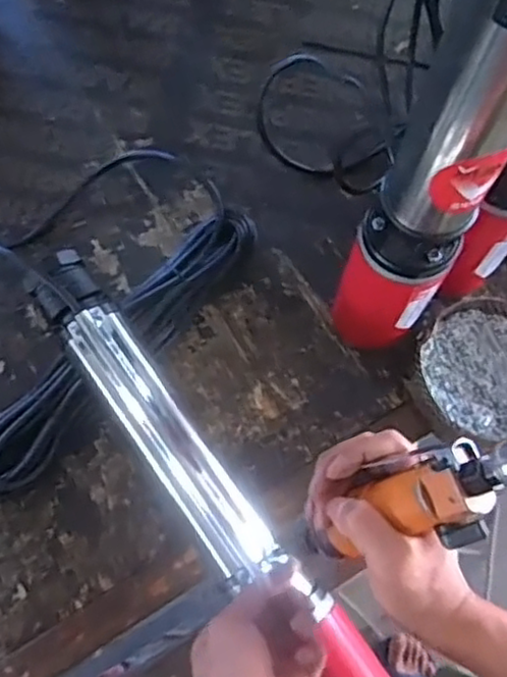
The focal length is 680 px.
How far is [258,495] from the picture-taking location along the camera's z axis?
0.626 meters

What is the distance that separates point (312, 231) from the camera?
72.9 centimetres

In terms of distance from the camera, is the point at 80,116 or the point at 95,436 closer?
the point at 95,436

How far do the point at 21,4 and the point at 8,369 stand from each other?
0.453 m

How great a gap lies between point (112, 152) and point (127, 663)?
2.988ft

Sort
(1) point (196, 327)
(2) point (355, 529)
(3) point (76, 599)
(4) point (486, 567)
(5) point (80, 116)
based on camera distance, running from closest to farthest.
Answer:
(2) point (355, 529), (3) point (76, 599), (1) point (196, 327), (5) point (80, 116), (4) point (486, 567)

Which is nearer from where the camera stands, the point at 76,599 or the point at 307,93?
the point at 76,599

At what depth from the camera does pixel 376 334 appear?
640mm

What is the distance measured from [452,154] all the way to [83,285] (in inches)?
13.14

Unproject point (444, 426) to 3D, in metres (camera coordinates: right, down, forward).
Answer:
(0.173, 0.080, 0.627)

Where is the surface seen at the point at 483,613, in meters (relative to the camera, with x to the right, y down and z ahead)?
(0.137, 0.164, 0.416)

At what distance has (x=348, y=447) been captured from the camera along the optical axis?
0.427 m

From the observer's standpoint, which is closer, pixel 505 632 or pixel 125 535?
pixel 505 632

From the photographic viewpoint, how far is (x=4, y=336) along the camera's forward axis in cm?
66.6

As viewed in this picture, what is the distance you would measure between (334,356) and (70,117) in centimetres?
39.4

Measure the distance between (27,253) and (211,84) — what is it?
0.959 ft

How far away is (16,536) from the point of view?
1.989 ft

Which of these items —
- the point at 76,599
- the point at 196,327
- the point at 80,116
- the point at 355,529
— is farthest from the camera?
the point at 80,116

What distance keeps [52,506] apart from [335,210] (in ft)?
1.348

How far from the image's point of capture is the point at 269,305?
26.95 inches

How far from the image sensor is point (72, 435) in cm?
63.5

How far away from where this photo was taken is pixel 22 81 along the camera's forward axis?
0.768 m

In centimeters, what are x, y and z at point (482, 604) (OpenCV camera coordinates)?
(13.8, 16.0, 42.1)
